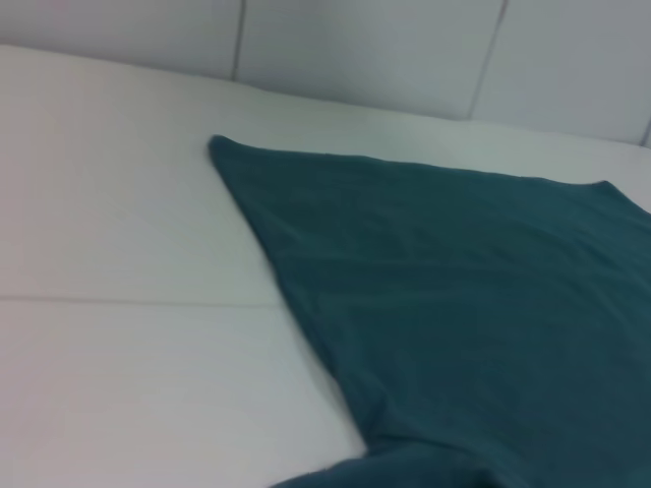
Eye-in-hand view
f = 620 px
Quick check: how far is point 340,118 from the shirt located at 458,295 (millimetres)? My estimate is 457 millimetres.
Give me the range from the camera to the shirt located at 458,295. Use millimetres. The depth is 457 millimetres.
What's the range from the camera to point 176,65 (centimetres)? The camera is 88 centimetres from point 176,65.
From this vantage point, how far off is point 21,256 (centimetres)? That's 38 centimetres.
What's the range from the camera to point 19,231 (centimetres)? Depth: 41 centimetres.
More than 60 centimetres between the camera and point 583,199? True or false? True.
